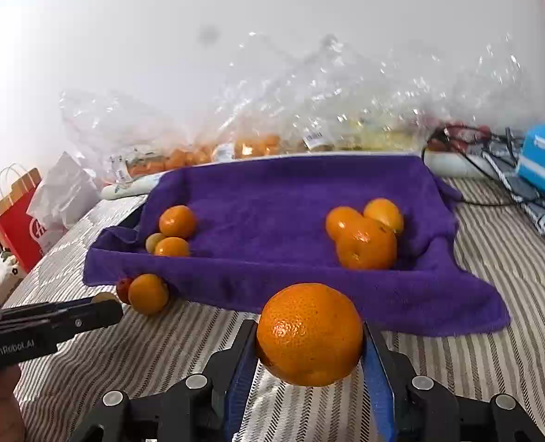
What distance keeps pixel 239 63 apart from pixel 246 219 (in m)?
0.281

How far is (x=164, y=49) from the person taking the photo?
488 millimetres

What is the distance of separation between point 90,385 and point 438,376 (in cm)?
23.7

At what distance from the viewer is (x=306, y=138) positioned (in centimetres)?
40.4

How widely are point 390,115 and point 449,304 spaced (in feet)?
0.939

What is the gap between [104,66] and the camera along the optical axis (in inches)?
20.83

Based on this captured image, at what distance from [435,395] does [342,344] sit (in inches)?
1.57

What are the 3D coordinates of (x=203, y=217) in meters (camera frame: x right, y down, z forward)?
(-0.082, -0.005, 0.334)

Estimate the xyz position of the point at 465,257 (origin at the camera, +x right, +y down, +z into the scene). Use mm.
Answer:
(152, 26, 190)

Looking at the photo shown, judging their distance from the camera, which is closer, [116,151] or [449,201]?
[449,201]

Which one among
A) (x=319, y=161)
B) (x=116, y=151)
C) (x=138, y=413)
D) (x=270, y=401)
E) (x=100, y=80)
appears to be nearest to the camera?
(x=138, y=413)

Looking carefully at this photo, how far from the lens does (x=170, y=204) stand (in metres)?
0.362

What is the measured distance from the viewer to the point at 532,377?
92 millimetres

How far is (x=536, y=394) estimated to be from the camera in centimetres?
8.2

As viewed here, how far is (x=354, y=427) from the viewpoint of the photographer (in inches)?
4.31

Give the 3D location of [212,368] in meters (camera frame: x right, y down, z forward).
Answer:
(-0.020, 0.045, 0.080)

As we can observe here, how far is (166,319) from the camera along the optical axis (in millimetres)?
208

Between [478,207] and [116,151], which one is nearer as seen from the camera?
[478,207]

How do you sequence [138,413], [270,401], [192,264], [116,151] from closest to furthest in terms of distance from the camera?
[138,413]
[270,401]
[192,264]
[116,151]

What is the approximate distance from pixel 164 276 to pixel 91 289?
132mm

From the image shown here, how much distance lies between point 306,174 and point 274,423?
0.910 ft

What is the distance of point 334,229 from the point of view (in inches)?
8.68
